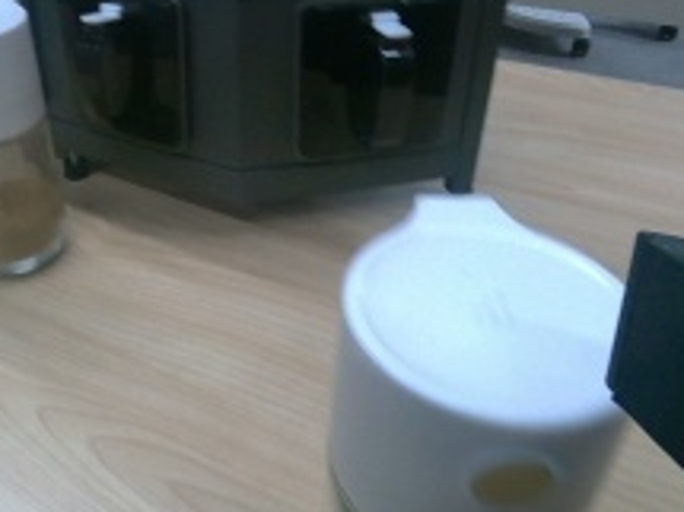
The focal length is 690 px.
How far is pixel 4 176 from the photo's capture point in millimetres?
319

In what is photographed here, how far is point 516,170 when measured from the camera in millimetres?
477

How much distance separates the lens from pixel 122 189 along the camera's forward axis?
0.431 metres

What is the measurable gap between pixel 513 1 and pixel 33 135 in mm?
1592

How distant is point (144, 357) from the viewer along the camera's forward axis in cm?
31.5

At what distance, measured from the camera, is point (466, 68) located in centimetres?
38.1

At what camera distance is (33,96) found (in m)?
0.314

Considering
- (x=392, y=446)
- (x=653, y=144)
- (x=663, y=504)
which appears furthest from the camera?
(x=653, y=144)

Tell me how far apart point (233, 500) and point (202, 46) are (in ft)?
0.699

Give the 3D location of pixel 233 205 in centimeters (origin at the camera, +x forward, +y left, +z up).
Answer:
(42.4, 6.7, 3.2)

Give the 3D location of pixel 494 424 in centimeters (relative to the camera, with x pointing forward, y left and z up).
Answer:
(13.5, -2.7, -3.0)

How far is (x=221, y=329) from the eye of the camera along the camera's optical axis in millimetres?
335

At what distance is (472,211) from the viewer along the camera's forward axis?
182mm

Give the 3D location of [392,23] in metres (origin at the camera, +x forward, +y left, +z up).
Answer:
(0.340, -0.024, 0.114)

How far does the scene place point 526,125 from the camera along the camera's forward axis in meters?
0.531

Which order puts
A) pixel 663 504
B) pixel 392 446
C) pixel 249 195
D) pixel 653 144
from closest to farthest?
pixel 392 446
pixel 663 504
pixel 249 195
pixel 653 144

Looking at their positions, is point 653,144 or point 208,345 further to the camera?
point 653,144

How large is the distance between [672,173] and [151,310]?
0.346m

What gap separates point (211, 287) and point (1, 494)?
5.70 inches

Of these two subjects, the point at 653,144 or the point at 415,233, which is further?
the point at 653,144

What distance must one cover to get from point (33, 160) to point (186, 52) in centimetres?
9.6

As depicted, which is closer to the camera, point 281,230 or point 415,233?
point 415,233

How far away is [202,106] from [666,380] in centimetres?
30.2
